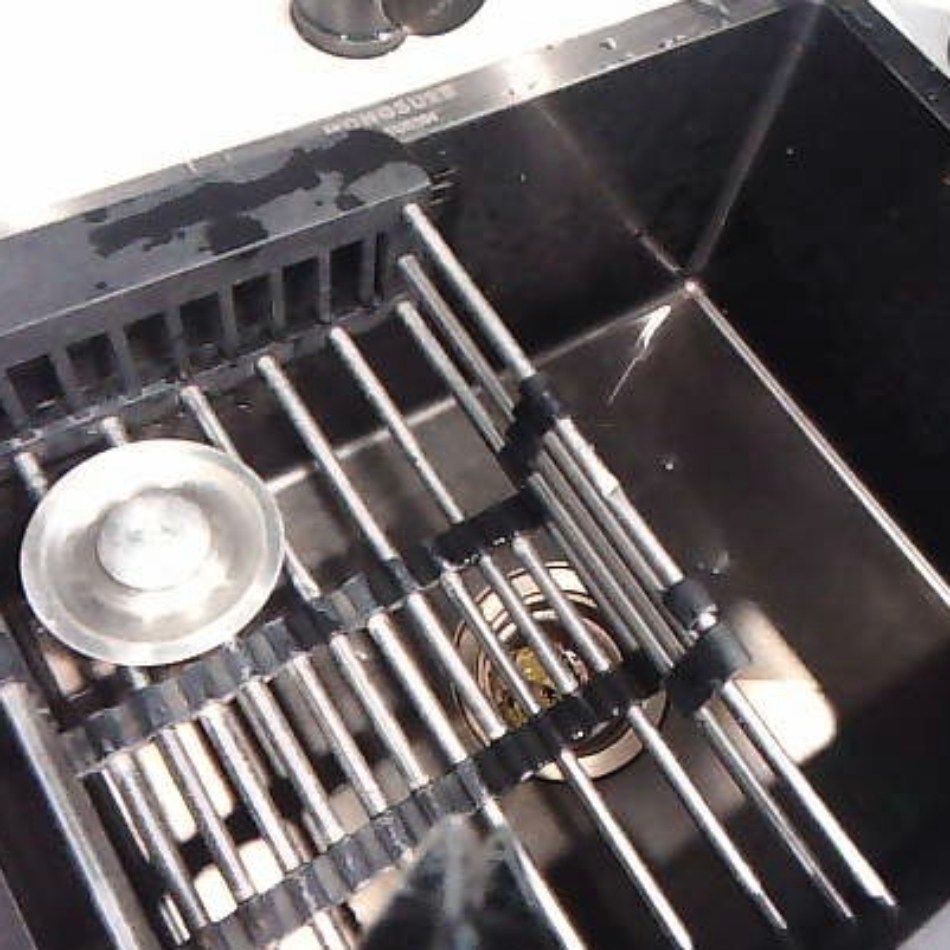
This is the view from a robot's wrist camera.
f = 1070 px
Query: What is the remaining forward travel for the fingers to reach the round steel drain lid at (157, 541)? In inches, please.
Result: About 9.7 in.
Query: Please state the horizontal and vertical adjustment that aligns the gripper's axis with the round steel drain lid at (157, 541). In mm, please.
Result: Go 141 mm to the left and 136 mm down.
